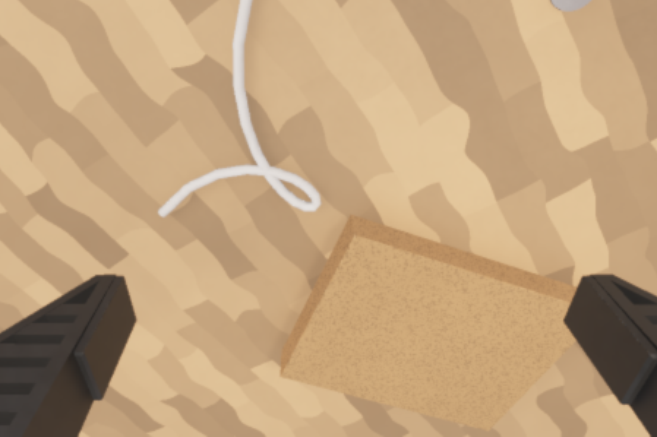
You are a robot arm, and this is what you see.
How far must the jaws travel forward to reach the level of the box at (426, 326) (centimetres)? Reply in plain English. For the fingertips to be even with the box at (426, 326), the arm must advance 12.0 centimetres.
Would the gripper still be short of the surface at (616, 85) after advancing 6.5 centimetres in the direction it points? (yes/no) Yes.
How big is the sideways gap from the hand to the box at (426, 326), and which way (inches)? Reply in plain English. The left/right displacement of the box at (426, 326) relative to the tool tip is 2.9 inches to the right.
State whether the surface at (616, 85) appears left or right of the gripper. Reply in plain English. From the hand's current position, the surface at (616, 85) is to the right.
